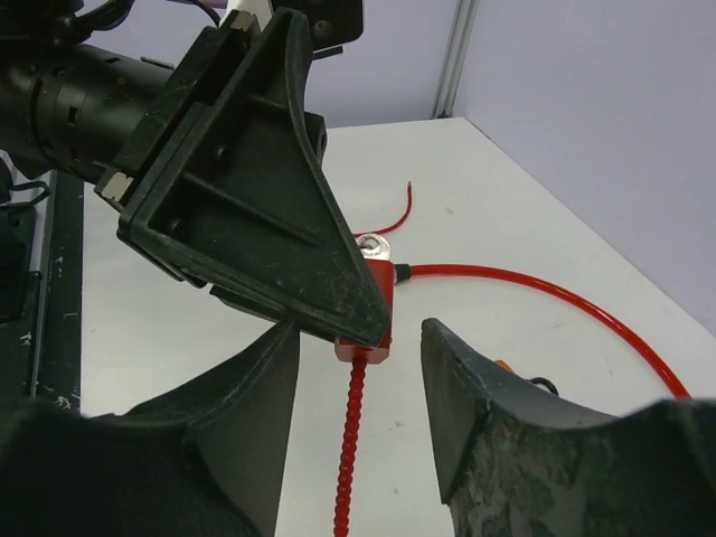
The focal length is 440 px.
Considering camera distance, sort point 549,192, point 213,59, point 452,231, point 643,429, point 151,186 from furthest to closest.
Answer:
point 549,192, point 452,231, point 213,59, point 151,186, point 643,429

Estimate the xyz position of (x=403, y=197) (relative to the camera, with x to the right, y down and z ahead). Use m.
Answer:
(0.064, -0.117, 0.675)

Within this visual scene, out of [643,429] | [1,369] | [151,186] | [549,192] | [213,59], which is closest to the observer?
[643,429]

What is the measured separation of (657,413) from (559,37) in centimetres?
77.9

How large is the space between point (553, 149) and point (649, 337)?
0.34m

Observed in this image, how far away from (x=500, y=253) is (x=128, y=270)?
0.47 meters

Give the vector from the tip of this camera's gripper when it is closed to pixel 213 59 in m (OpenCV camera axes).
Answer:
(-0.051, -0.093, 0.002)

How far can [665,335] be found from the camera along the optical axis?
1.760 ft

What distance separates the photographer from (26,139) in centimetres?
17.0

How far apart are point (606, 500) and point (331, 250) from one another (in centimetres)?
10.8

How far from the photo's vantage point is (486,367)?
98 millimetres

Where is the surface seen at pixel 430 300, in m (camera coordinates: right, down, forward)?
(0.082, 0.032, 0.528)

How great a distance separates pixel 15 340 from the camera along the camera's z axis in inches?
16.50

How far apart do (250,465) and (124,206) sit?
9.2 centimetres

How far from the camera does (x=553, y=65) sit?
2.246 feet

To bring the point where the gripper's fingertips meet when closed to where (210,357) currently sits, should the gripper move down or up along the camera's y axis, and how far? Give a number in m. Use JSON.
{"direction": "down", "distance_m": 0.065}

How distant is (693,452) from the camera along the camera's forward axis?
0.105ft

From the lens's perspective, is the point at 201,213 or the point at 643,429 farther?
the point at 201,213

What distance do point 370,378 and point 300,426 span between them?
0.281 feet

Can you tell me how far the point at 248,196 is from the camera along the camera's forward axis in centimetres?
14.4

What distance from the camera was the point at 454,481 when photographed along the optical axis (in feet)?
0.30

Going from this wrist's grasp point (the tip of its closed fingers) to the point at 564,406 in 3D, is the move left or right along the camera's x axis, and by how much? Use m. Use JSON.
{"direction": "right", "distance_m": 0.036}

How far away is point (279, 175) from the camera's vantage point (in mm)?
146

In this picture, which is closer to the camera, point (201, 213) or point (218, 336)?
point (201, 213)

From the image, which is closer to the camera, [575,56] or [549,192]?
[575,56]

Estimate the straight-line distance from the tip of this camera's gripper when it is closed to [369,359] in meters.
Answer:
0.01

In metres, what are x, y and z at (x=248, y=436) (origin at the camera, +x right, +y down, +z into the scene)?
(-0.021, 0.030, 0.081)
